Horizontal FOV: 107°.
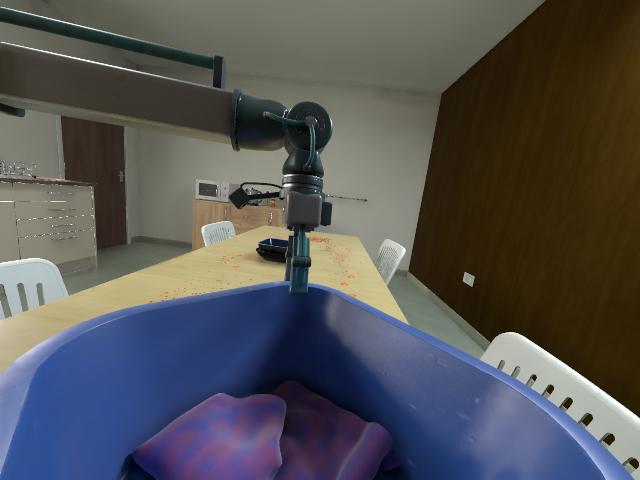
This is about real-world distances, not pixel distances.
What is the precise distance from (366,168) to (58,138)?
360.9 centimetres

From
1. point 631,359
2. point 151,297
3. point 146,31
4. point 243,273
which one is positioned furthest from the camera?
point 146,31

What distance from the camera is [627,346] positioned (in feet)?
3.43

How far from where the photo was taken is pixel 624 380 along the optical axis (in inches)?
40.99

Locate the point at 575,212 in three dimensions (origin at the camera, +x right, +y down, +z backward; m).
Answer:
(1.429, -0.154, -1.325)

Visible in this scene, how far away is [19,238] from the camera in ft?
6.25

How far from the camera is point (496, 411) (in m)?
0.20

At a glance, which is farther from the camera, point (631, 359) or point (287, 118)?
point (631, 359)

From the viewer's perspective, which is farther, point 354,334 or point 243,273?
point 243,273

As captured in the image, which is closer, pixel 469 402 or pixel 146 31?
pixel 469 402

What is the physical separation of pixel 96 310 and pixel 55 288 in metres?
0.30

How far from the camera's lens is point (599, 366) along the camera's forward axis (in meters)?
1.14

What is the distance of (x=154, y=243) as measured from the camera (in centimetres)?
381.6

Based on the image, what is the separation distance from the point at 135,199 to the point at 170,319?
4401 mm

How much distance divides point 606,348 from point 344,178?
291.2 centimetres

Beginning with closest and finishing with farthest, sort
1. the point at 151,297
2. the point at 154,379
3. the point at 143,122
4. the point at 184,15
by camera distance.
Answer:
the point at 154,379
the point at 143,122
the point at 151,297
the point at 184,15

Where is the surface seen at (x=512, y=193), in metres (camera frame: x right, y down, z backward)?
(1.452, -0.351, -1.786)

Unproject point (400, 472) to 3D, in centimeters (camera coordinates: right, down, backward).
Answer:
(8.6, 24.9, -25.3)

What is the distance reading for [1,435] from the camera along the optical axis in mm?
119

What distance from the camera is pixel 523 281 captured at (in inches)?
63.11

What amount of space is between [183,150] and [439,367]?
4.22 metres

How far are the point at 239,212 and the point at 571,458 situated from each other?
10.904ft

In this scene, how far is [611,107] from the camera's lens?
1211mm
